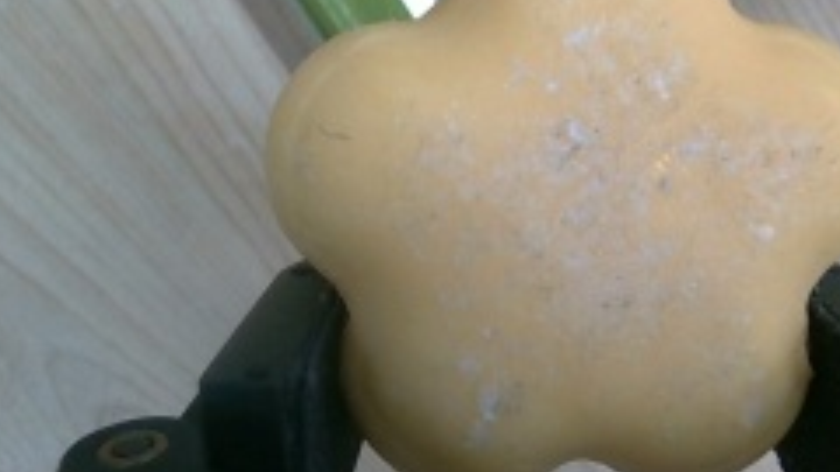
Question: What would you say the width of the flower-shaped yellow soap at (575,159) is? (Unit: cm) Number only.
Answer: 5.9

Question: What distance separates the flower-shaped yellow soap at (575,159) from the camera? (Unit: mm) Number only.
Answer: 68

